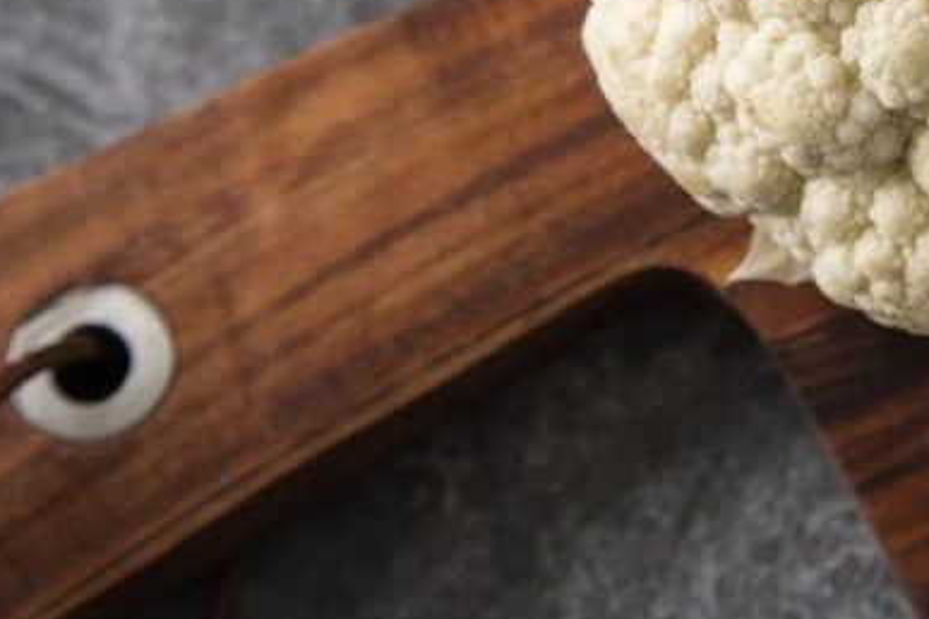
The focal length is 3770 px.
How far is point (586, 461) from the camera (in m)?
0.622
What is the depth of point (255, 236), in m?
0.597
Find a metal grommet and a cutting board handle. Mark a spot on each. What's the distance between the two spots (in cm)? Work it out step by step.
Metal grommet: at (128, 387), depth: about 59.3 cm
Cutting board handle: at (272, 284), depth: about 59.5 cm
Difference across the image: about 2.7 cm
Depth difference = 59.5 - 59.3 = 0.2 cm
Total distance = sqrt(difference across the image^2 + depth difference^2) = sqrt(2.7^2 + 0.2^2) = 2.7 cm
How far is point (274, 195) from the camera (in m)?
0.599
